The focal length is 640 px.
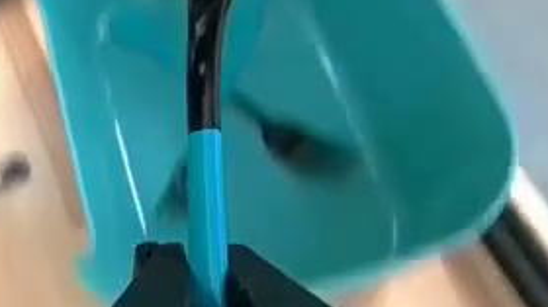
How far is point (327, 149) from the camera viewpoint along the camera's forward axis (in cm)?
38.9

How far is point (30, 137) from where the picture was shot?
40.2cm

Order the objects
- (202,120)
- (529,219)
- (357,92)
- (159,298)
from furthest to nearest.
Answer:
(357,92)
(529,219)
(202,120)
(159,298)

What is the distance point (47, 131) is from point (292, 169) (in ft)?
0.530

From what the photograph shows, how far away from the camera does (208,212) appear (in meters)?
0.097

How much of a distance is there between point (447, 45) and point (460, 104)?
0.027 metres

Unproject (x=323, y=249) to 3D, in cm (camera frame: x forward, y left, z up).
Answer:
(36.4, -2.6, -5.3)

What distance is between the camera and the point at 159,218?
37.3 cm

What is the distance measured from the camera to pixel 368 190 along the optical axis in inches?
14.83

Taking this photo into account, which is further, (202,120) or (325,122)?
(325,122)

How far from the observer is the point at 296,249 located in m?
0.365

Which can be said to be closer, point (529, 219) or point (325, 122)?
point (529, 219)

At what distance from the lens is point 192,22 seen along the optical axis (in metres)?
0.109

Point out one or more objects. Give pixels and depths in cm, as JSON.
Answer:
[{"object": "teal bin", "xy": [392, 116], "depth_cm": 36.5}]

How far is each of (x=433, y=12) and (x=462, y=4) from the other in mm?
1241

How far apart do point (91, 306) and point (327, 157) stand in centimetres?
16.3

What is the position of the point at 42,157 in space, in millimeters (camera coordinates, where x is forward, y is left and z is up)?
(396, 150, -2)

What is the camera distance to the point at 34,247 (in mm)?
370
